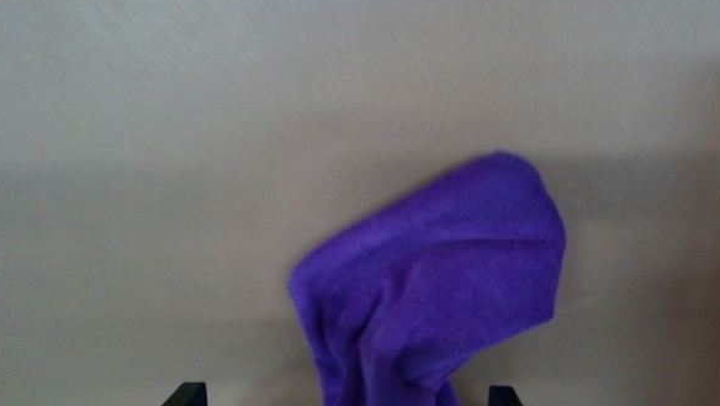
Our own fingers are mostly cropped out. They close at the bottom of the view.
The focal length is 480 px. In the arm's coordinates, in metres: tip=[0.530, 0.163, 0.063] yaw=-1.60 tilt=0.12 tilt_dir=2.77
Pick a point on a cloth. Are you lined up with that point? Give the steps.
Cloth: pixel (448, 272)
Going straight down, the gripper lands at: (358, 358)
Gap right in the image ≈ 0.035 m
Gap up in the image ≈ 0.033 m
Image right, in the arm's axes = (cos(yaw), sin(yaw)) = (cos(-1.60), sin(-1.60)) = (-0.029, -1.000)
Image up, in the arm's axes = (-sin(yaw), cos(yaw)) = (1.000, -0.029)
Move = gap right * image right + gap up * image up = 0.035 * (-0.029, -1.000) + 0.033 * (1.000, -0.029) = (0.032, -0.036) m
New position = tip + move = (0.530, 0.163) + (0.032, -0.036) = (0.562, 0.127) m
Distance to move = sqrt(0.032^2 + (-0.036)^2) = 0.048 m
Lined up (within 0.02 m)? 0.048 >= 0.02, so no
